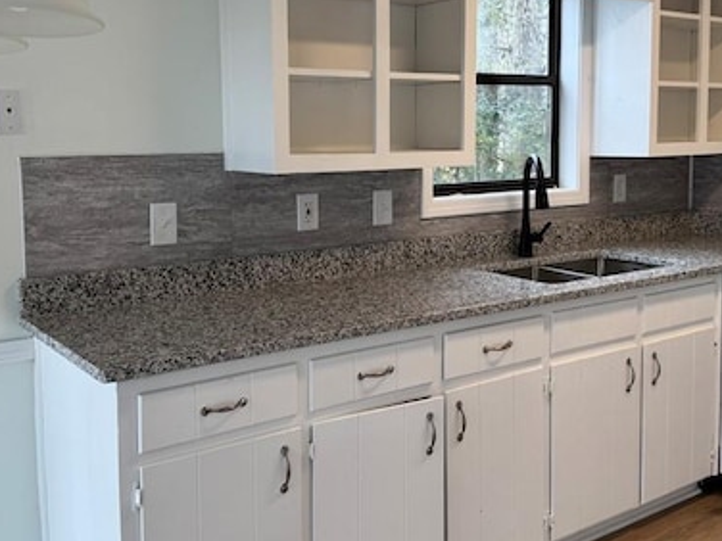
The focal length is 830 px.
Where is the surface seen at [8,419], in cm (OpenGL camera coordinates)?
(-95, -40, -229)

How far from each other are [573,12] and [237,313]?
6.75ft

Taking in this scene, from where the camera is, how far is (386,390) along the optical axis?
2.23 m

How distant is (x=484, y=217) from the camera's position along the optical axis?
10.4ft

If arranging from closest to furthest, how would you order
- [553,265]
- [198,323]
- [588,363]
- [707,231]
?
[198,323] < [588,363] < [553,265] < [707,231]

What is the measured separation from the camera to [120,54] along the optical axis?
2315mm

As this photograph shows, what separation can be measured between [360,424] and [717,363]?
1646 mm

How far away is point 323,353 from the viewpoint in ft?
6.88

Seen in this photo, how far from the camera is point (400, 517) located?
2281 millimetres

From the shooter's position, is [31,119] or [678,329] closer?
[31,119]

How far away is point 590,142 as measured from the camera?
3.46 meters

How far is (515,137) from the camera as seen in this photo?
3.37m

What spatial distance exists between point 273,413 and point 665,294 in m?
1.56

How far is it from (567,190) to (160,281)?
181cm

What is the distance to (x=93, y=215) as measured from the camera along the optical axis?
2328mm

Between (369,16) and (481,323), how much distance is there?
1.03 metres

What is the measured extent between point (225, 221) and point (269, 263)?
194mm

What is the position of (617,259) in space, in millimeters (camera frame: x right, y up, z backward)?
(1014, 44, -3275)

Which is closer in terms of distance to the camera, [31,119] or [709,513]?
[31,119]

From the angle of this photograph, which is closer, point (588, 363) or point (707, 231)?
point (588, 363)

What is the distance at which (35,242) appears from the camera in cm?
226

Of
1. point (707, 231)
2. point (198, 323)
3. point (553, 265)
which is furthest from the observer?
point (707, 231)

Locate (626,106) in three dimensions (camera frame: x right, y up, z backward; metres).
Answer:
(1.08, 0.67, -3.31)
